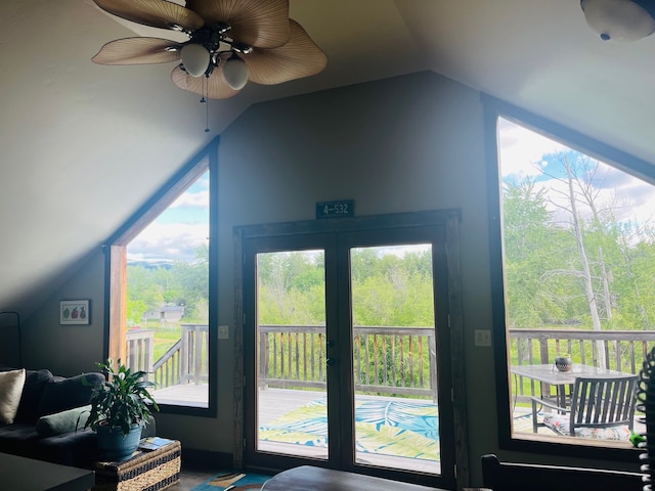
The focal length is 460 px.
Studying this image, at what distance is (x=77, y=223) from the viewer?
4.26 m

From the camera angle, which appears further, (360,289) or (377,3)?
(360,289)

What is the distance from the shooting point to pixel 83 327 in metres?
4.76

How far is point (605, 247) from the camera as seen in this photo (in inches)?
126

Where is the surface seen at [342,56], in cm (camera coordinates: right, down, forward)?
(11, -140, 340)

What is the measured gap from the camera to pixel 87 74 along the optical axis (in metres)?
3.09

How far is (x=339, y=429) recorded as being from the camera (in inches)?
144

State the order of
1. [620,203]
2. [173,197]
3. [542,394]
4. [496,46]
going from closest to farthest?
1. [496,46]
2. [620,203]
3. [542,394]
4. [173,197]

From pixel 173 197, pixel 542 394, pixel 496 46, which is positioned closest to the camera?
pixel 496 46

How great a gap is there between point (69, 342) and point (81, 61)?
10.1ft

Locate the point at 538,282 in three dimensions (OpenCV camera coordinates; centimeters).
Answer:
(155, 27, 336)

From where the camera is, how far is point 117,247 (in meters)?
4.75

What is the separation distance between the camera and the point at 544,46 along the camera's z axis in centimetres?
236

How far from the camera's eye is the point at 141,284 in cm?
477

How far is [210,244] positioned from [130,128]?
1.21m

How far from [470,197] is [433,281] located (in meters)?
0.69

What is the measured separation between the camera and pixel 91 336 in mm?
4703

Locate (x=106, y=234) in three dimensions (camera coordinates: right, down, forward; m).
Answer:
(-2.24, -0.11, 4.64)

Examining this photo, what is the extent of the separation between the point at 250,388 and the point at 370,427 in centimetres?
110

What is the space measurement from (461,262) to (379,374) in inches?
43.1

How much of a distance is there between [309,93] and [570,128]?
2.11m

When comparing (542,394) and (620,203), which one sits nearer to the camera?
(620,203)
